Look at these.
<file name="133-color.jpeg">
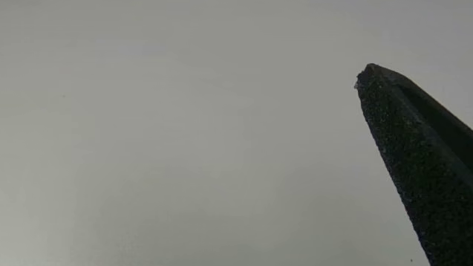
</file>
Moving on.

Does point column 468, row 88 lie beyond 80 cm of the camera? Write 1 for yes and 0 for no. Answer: 0
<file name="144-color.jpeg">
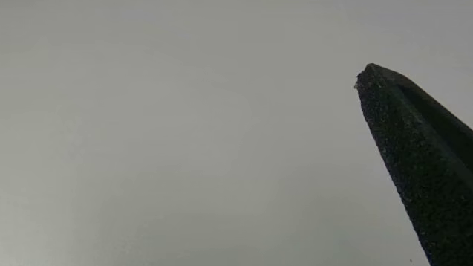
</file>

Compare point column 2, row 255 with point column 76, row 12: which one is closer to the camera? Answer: point column 2, row 255
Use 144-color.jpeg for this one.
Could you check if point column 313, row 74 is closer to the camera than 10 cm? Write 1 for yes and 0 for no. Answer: 0
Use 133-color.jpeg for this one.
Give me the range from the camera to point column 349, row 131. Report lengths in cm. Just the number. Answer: 30.8
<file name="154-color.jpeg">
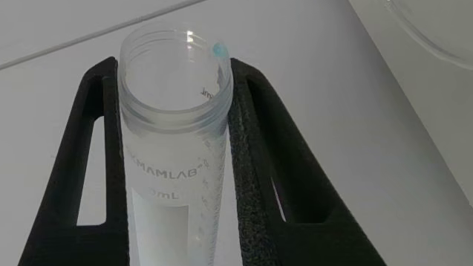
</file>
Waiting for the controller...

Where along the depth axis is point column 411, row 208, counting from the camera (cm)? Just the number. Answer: 37.3
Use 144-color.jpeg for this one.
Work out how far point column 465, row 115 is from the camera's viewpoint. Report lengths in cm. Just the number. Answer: 33.0
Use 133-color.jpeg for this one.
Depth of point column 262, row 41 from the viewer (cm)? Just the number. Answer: 36.3
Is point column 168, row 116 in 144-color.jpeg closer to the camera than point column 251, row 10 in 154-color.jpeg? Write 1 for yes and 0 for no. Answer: 1
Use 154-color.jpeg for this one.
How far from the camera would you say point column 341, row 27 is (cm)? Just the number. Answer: 42.1
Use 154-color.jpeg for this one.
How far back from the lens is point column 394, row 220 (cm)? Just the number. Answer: 36.9
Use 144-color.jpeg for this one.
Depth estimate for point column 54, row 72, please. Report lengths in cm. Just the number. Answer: 31.9
